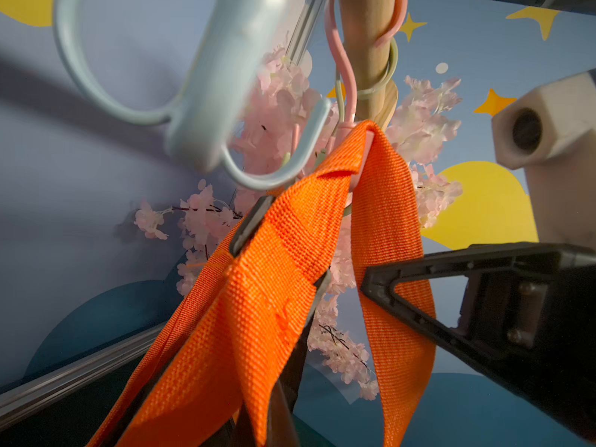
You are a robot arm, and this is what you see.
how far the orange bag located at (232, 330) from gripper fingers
Approximately 30mm
